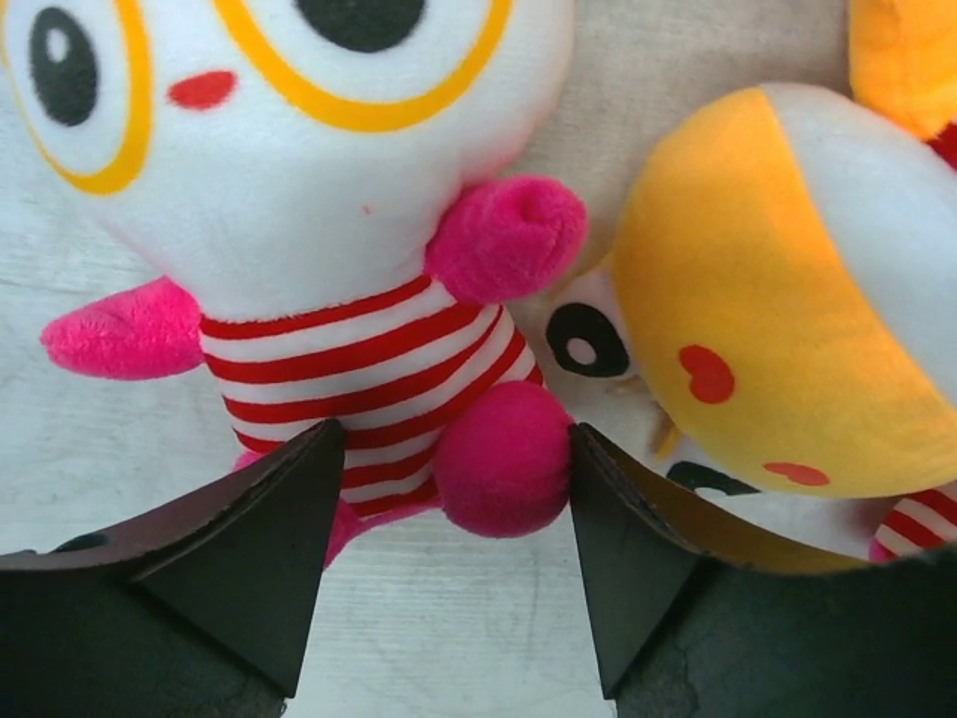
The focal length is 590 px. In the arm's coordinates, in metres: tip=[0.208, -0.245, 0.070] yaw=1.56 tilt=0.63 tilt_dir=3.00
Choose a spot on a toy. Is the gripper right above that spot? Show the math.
Toy: pixel (296, 157)
Where the gripper would land: (455, 433)
Gap right in the image ≈ -0.028 m
Gap up in the image ≈ 0.064 m
Image right, in the arm's axes = (cos(yaw), sin(yaw)) = (cos(1.56), sin(1.56)) = (0.011, 1.000)
Image up, in the arm's axes = (-sin(yaw), cos(yaw)) = (-1.000, 0.011)
Move = gap right · image right + gap up · image up = -0.028 · (0.011, 1.000) + 0.064 · (-1.000, 0.011) = (-0.064, -0.027) m
Target = tip + move = (0.208, -0.245) + (-0.064, -0.027) = (0.144, -0.272) m
Distance to move = √((-0.064)² + (-0.027)²) = 0.069 m
Lined up (within 0.02 m)? 0.069 ≥ 0.02, so no
